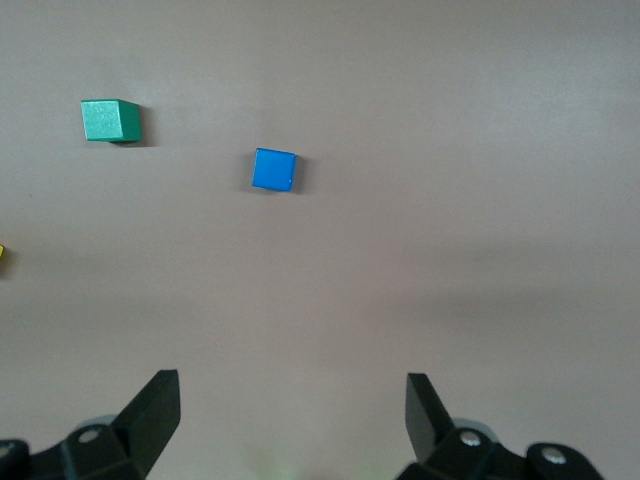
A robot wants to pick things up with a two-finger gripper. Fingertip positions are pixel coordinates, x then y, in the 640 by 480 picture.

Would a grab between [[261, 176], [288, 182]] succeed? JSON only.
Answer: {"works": false, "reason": "too_narrow"}

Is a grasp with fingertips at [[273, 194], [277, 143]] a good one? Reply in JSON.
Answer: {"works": true}

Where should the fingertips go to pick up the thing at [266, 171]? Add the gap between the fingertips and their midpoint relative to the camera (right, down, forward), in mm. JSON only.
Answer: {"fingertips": [[250, 165], [302, 174]], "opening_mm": 71, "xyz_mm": [-62, -98, 528]}

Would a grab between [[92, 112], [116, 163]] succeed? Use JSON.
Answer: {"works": false, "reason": "finger_hits_object"}

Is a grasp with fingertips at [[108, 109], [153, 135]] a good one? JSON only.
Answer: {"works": false, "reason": "finger_hits_object"}

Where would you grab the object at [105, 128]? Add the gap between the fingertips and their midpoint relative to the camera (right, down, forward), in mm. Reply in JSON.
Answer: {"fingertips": [[108, 150], [122, 95]], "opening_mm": 76, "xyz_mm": [-279, -160, 517]}

